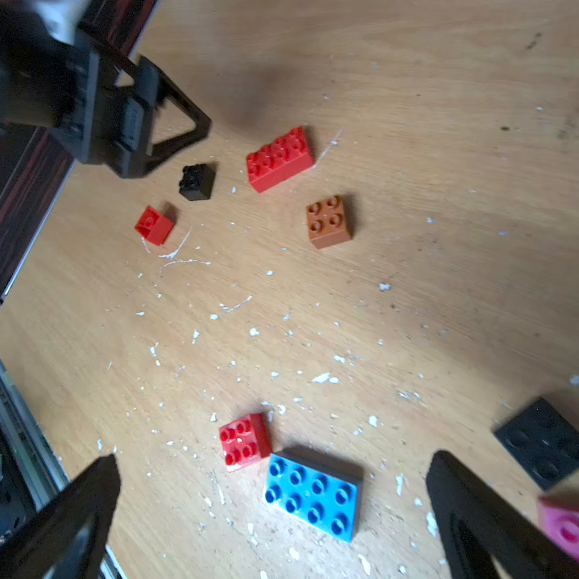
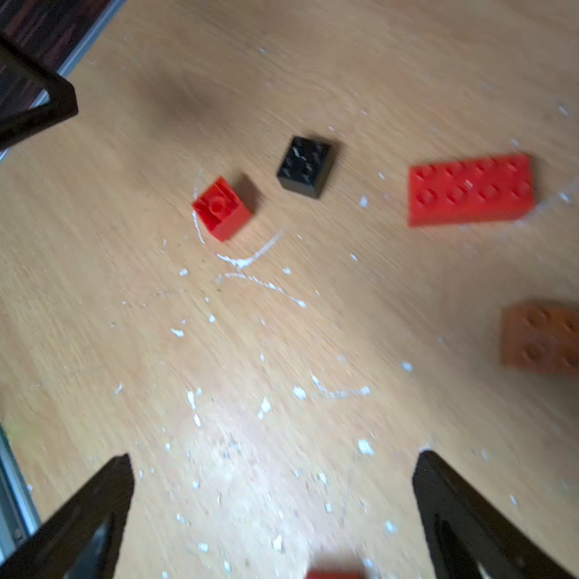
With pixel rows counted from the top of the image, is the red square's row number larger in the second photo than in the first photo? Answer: No
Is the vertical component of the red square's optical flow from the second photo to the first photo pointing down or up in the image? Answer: Down
